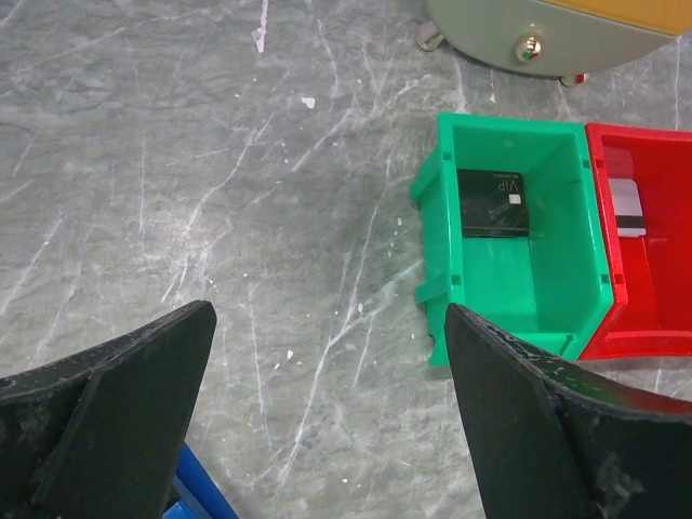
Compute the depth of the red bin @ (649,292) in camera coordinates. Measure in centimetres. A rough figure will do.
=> 39cm.
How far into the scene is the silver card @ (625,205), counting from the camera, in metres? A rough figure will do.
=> 0.40m.
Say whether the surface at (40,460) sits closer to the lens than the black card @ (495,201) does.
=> Yes.
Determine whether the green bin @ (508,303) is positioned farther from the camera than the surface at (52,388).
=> Yes.
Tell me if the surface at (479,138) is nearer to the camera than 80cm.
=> Yes.
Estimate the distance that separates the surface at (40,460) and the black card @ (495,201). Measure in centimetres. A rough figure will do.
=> 37cm.
